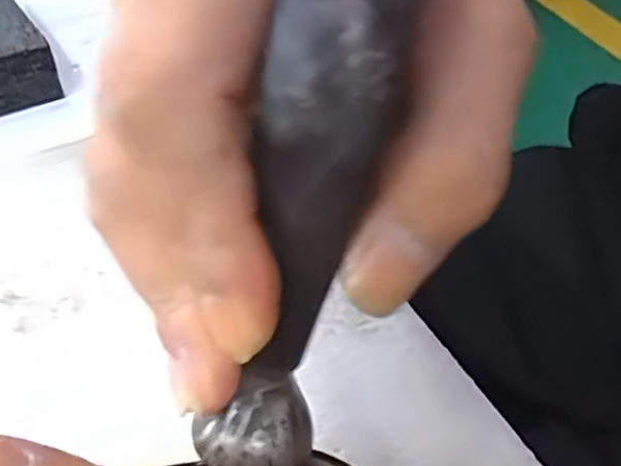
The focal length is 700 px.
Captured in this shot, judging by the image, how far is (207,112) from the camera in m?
0.114

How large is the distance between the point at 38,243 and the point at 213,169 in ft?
0.665

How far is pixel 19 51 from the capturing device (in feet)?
1.068

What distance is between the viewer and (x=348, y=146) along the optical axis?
11.9 centimetres

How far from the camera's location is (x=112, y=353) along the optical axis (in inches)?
10.45

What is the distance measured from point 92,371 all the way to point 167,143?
17.4 cm

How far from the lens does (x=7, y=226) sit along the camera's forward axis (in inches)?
11.64

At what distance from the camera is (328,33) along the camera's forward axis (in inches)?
4.67

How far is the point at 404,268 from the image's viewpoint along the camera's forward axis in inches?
5.25

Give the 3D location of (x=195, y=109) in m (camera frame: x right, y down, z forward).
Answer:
(-0.019, -0.020, 0.113)

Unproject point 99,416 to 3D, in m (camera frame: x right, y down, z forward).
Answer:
(-0.080, 0.069, 0.255)

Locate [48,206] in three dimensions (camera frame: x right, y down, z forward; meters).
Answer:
(-0.117, -0.011, 0.305)

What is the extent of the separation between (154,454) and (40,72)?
0.633 feet

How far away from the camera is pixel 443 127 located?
0.127 meters

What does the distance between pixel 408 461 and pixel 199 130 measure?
0.161 m

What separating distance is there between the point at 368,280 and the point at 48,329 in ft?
0.582

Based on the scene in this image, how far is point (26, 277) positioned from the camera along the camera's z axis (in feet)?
0.914

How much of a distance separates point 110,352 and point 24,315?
0.125ft
